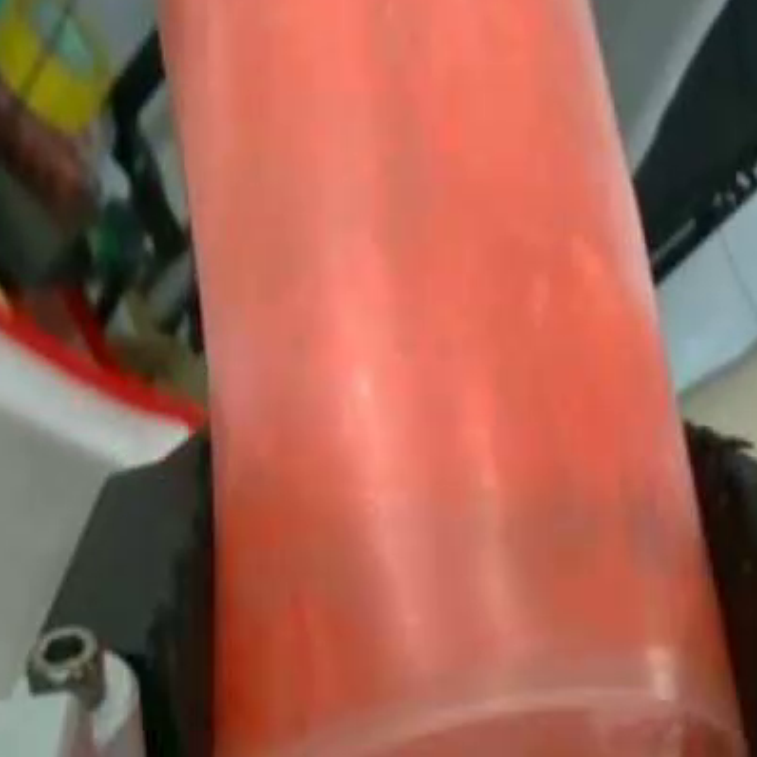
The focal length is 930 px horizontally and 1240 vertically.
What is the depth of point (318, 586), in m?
0.099
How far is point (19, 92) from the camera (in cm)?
94.2
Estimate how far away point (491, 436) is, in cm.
9.9
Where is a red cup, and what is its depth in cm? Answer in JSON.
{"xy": [428, 356], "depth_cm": 10.1}
